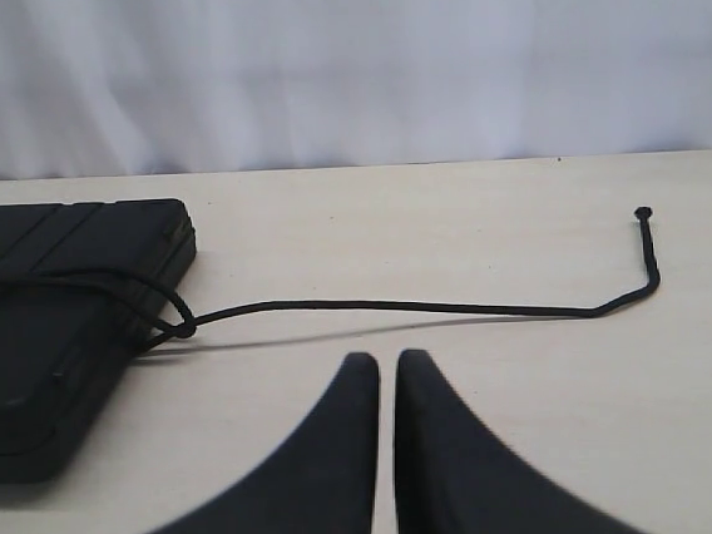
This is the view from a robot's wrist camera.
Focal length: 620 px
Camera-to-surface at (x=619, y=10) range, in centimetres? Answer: 61.7 centimeters
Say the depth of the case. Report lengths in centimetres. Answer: 38.6 centimeters
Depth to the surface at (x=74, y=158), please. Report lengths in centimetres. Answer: 76.8 centimeters
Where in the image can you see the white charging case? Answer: I can't find the white charging case in this picture.
